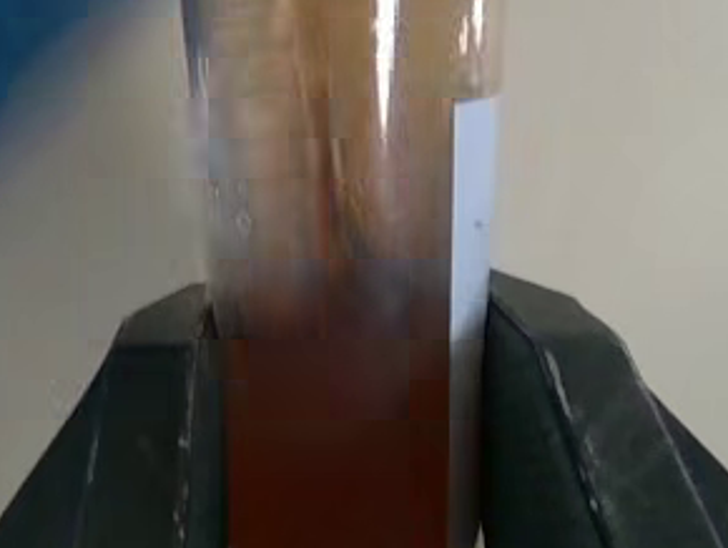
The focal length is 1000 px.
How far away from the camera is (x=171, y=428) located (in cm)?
6.9

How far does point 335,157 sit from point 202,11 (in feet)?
0.05

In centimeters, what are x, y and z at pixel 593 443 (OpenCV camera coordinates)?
(1.5, 1.1, 6.9)

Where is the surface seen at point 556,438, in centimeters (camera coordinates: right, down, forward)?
(1.3, 1.1, 7.0)

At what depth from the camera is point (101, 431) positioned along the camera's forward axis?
69mm

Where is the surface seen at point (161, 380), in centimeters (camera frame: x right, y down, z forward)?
(-1.5, 0.8, 7.4)

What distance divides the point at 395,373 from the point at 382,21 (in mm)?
27

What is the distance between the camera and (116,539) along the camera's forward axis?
6.2 cm

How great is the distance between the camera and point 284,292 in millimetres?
78

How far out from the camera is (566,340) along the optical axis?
0.08 metres

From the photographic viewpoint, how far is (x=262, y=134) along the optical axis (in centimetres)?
7.5

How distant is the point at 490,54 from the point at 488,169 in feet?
0.04

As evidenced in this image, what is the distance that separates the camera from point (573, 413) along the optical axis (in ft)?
0.23

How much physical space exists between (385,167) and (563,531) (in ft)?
0.09

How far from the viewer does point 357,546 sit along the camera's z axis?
0.271 feet

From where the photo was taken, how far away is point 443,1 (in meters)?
0.07
